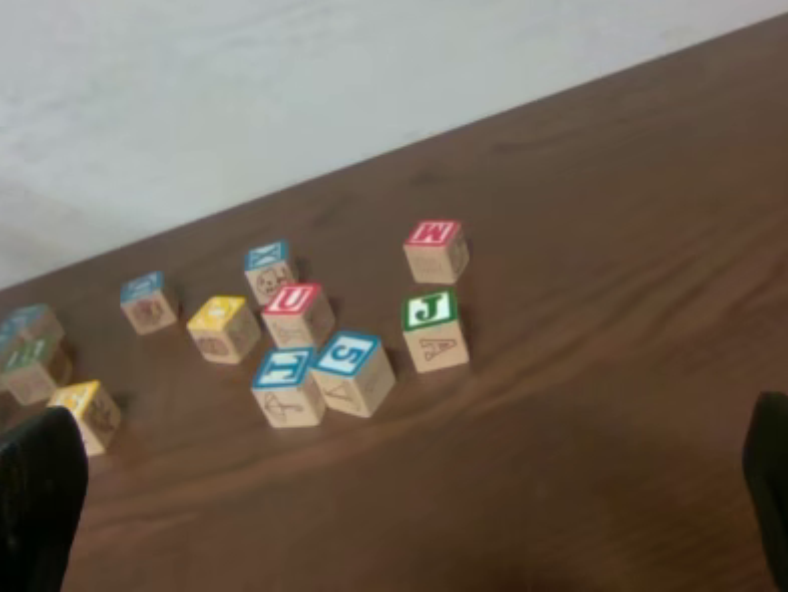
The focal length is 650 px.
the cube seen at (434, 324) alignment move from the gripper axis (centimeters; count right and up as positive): [+1.5, -11.7]
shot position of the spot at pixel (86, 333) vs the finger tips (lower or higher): higher
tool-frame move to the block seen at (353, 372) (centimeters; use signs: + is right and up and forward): [-2.6, -13.0, +19.6]
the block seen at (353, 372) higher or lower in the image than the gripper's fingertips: higher
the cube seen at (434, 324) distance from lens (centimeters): 34.3
